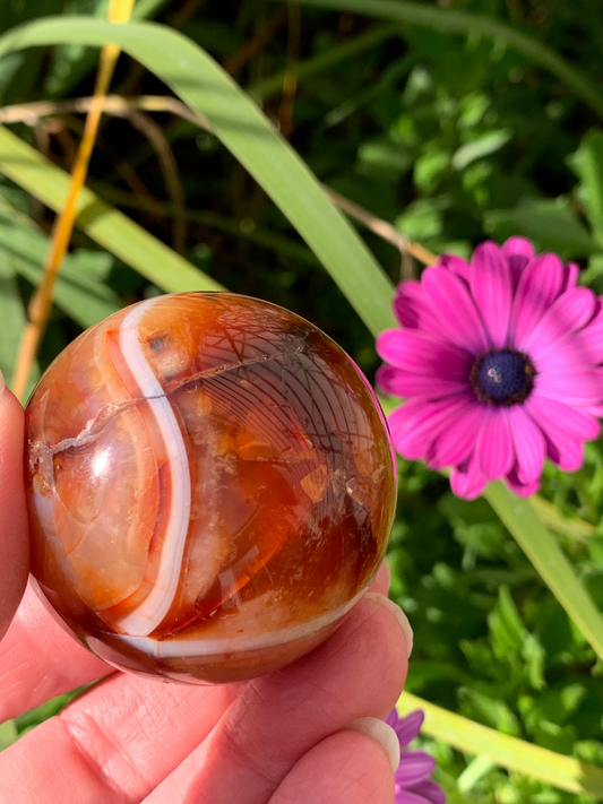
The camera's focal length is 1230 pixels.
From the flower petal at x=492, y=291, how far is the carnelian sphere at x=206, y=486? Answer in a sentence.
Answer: It comes to 3.7 in.
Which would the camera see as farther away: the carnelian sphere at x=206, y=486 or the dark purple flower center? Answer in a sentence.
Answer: The dark purple flower center sits farther back.
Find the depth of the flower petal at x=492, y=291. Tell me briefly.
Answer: Depth: 10.2 in.
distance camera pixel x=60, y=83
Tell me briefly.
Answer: 14.0 in.
